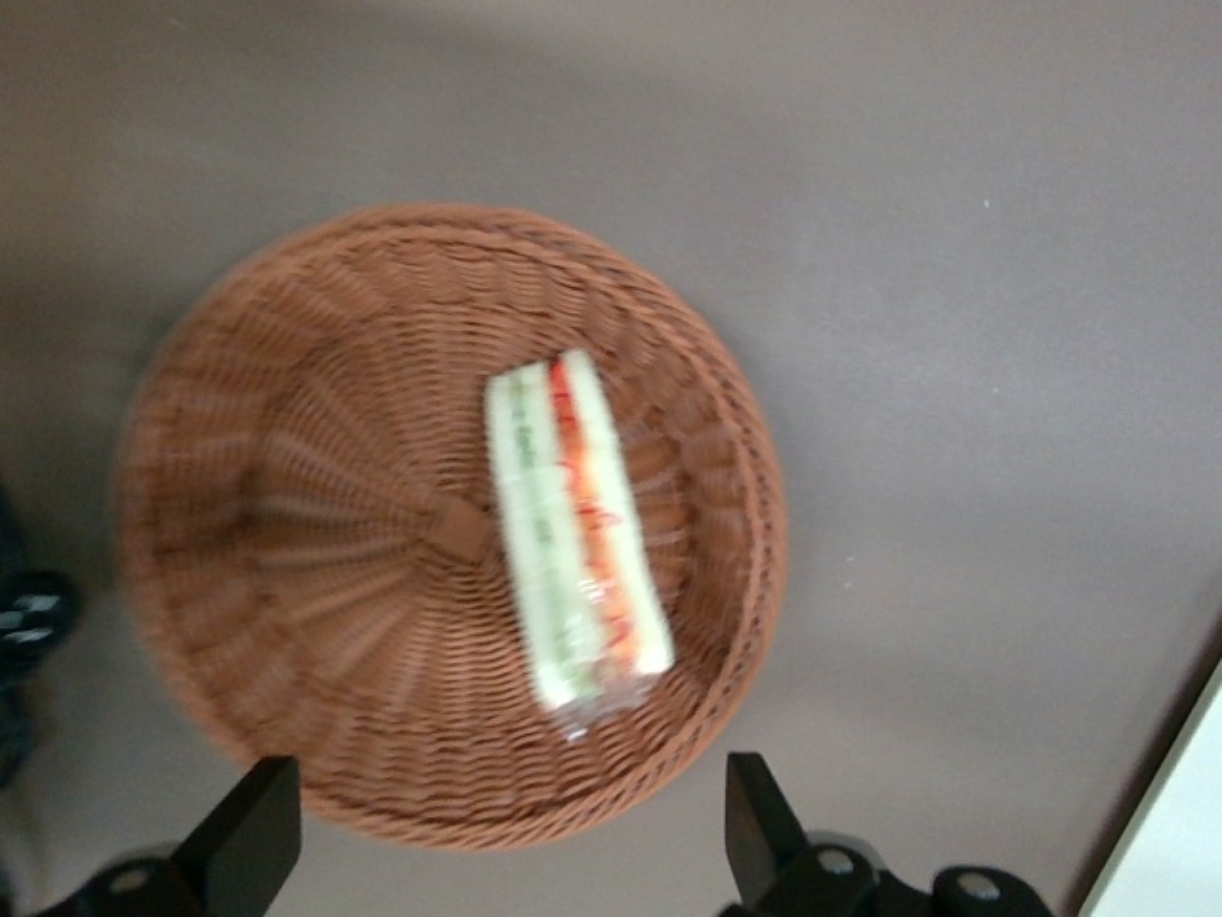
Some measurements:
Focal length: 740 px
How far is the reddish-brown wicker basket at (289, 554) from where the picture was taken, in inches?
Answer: 14.2 inches
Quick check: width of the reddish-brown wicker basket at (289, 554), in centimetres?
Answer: 28.5 centimetres
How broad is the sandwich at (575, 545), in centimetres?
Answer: 5.2 centimetres
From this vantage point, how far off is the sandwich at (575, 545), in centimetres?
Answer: 27.8 centimetres
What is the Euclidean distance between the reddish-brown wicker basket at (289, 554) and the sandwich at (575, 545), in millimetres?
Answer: 167 millimetres
